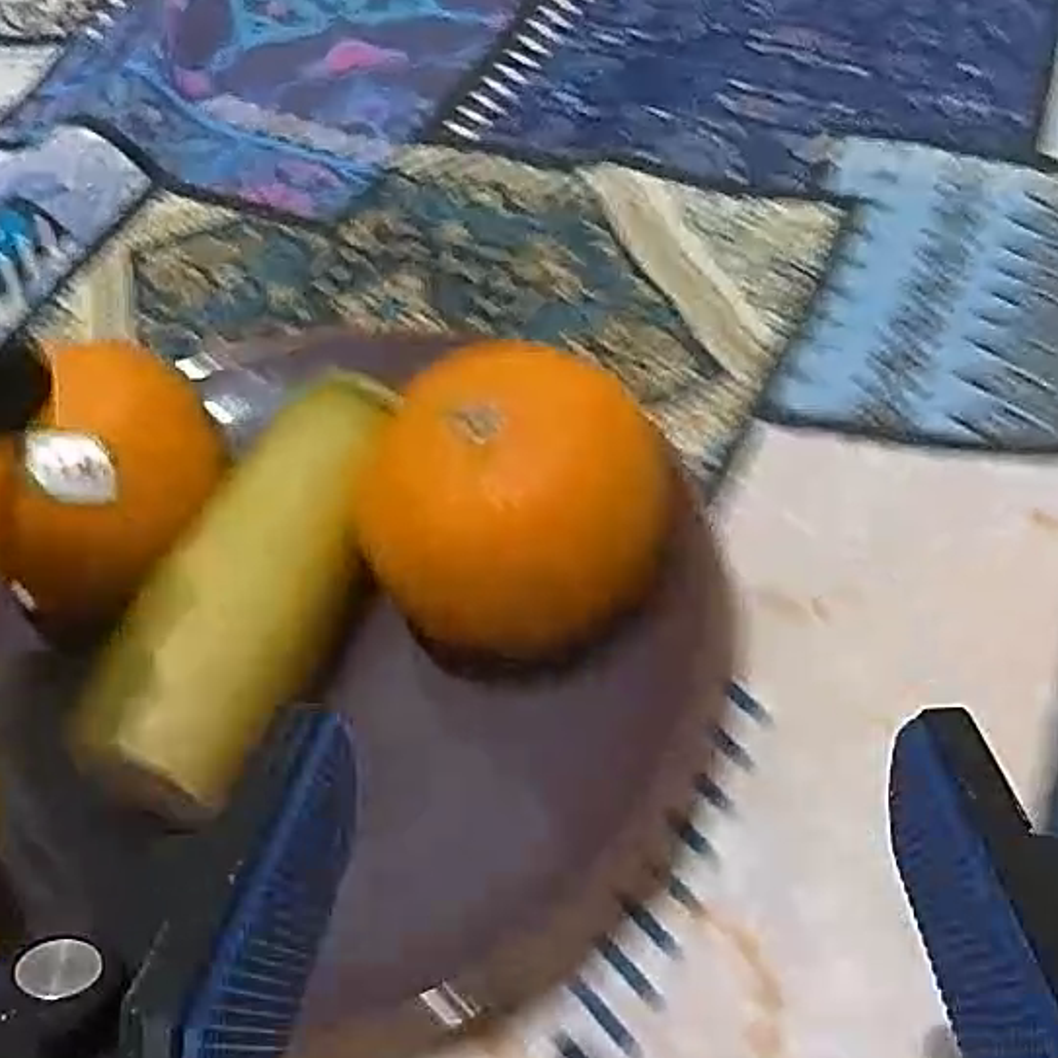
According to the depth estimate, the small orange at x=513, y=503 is 22.3 centimetres from the camera.
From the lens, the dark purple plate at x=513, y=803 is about 22.3 centimetres away.
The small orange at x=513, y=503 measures 6.0 centimetres across.
